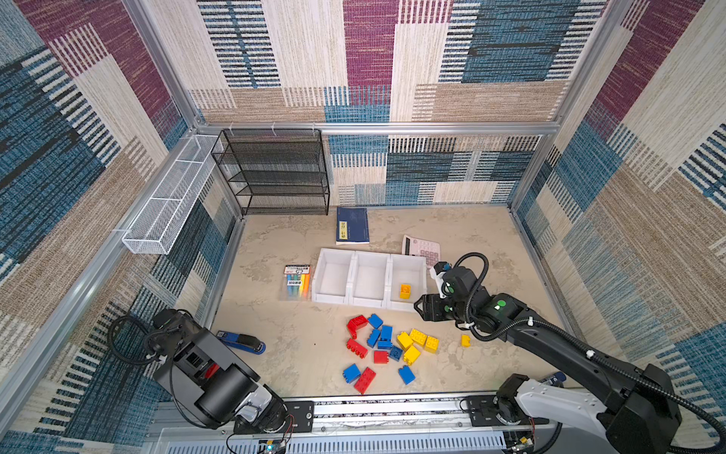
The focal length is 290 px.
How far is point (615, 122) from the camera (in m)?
0.753
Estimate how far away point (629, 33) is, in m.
0.711
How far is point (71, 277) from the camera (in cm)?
55.2
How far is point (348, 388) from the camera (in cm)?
79.6
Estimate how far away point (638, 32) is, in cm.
68.6
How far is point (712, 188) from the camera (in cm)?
54.5
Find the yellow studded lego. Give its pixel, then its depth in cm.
(417, 336), 86.4 cm
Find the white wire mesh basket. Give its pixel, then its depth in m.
(151, 230), 0.712 m
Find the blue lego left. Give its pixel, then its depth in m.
(351, 373), 0.797 m
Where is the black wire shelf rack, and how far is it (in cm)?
(269, 171), 111.3 cm
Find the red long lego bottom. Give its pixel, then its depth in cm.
(362, 384), 78.4 cm
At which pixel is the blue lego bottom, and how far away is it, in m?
(407, 375), 0.805 m
